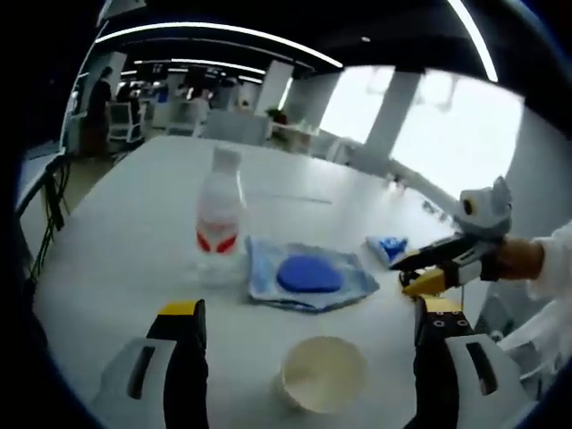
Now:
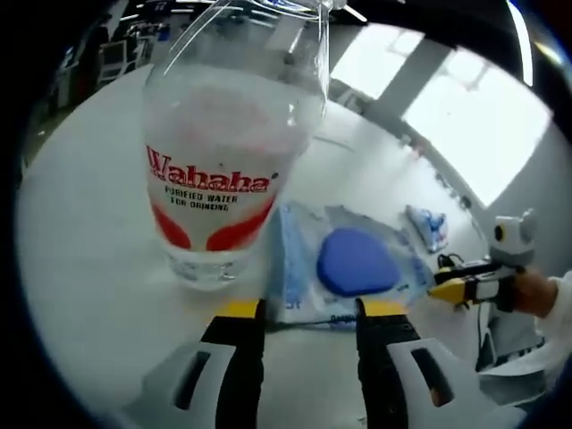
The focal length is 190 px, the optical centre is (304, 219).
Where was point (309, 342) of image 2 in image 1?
[269, 314]
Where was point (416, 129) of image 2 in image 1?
[404, 164]
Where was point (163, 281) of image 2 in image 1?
[193, 279]
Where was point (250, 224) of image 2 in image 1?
[229, 241]
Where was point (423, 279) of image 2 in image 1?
[366, 285]
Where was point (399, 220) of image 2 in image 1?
[361, 248]
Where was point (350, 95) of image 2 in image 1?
[339, 144]
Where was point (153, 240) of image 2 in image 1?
[187, 262]
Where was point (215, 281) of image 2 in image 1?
[219, 275]
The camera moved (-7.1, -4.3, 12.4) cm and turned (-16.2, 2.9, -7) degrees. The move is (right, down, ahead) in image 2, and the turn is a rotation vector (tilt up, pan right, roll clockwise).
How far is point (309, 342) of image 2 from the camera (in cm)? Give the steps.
In image 1: (269, 314)
Lens distortion: too large to triangulate
Depth ≈ 12.1 cm
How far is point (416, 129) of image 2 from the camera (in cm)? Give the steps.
In image 1: (404, 164)
Lens distortion: too large to triangulate
Depth ≈ 207.7 cm
